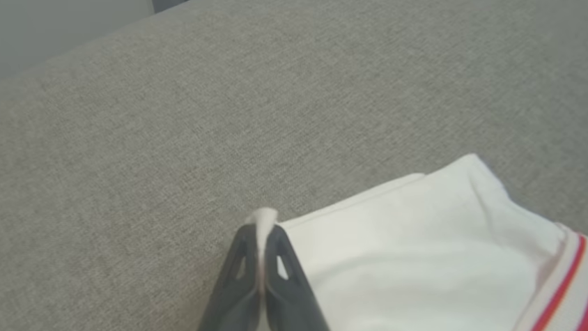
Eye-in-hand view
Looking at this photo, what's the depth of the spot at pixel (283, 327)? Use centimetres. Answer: Its depth is about 6.9cm.
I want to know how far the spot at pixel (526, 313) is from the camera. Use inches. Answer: Roughly 4.6in.
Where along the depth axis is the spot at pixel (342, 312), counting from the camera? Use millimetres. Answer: Estimated at 109mm.
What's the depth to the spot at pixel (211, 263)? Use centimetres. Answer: Maybe 11.6cm.
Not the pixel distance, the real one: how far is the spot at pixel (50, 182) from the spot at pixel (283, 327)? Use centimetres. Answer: It's about 11.4cm.
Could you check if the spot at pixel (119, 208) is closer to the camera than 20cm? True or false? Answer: True.
